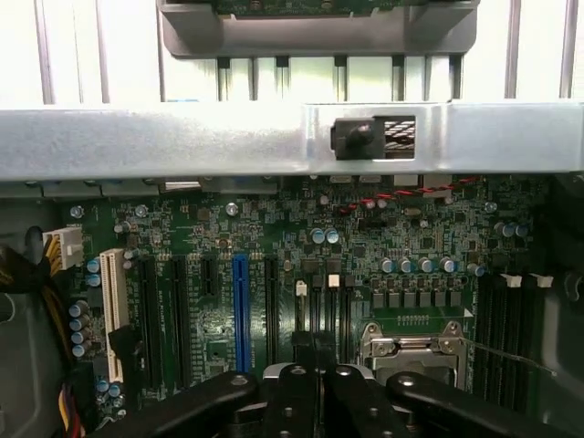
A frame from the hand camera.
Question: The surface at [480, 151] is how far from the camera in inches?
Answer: 3.3

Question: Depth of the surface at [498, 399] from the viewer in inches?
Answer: 9.9

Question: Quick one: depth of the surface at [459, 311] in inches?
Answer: 9.6

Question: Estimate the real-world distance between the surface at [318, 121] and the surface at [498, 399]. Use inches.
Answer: 10.4

